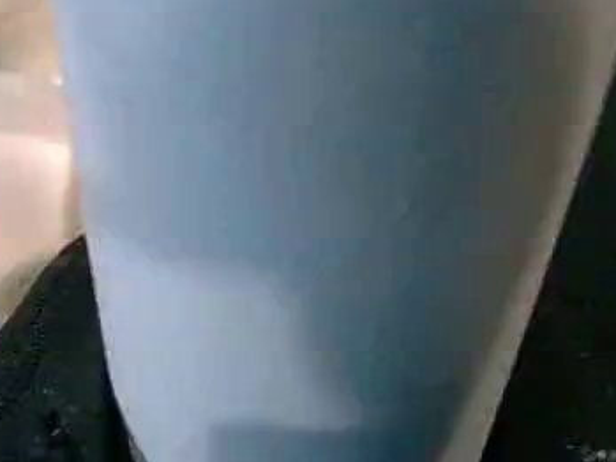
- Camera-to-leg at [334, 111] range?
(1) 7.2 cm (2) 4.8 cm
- (2)
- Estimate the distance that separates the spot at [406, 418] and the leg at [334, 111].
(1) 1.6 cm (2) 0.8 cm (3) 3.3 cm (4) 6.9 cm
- (3)
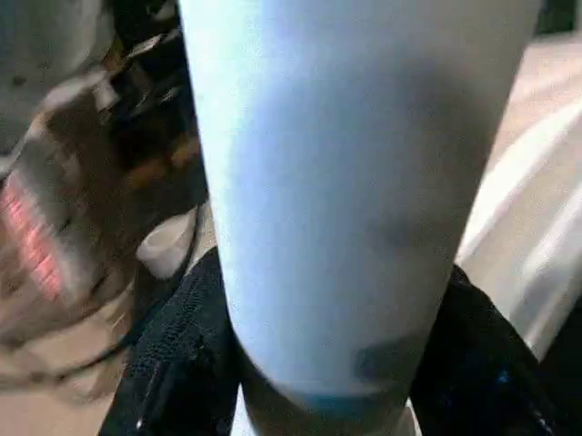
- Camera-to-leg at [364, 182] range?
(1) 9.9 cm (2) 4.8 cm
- (2)
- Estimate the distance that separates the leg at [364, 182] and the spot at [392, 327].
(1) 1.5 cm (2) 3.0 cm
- (2)
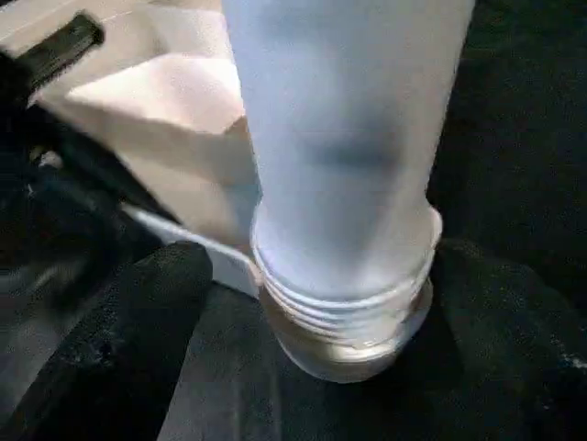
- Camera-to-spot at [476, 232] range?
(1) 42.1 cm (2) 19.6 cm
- (2)
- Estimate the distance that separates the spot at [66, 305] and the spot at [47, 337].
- 1.6 cm
